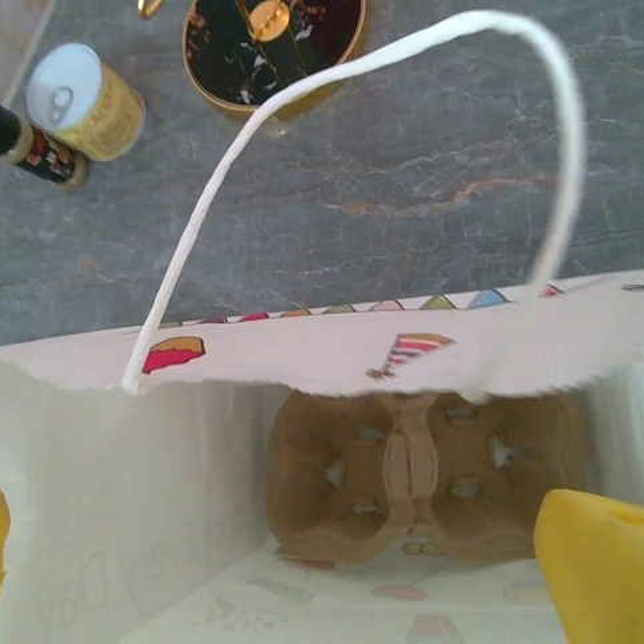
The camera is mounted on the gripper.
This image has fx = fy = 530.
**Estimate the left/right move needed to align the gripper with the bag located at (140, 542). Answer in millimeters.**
left: 58 millimeters

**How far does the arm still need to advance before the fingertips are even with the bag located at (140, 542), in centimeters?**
9.4 centimeters

